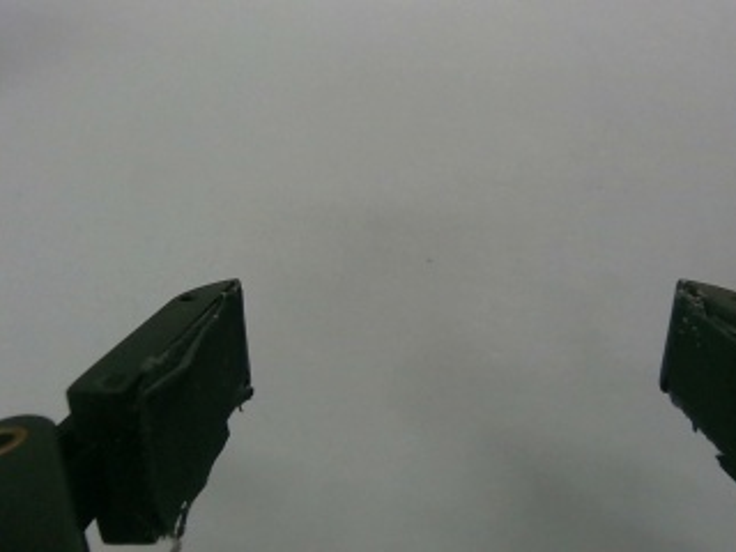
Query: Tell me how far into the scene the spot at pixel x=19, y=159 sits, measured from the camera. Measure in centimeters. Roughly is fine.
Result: 22 centimeters.
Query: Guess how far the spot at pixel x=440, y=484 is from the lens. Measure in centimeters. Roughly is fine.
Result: 13 centimeters.
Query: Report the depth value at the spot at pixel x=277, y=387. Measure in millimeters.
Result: 150 millimeters.
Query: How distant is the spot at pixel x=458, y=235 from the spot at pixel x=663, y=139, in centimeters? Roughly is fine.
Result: 10 centimeters.
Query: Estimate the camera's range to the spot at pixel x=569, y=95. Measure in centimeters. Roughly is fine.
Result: 21 centimeters.
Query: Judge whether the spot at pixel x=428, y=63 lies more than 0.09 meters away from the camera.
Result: Yes.
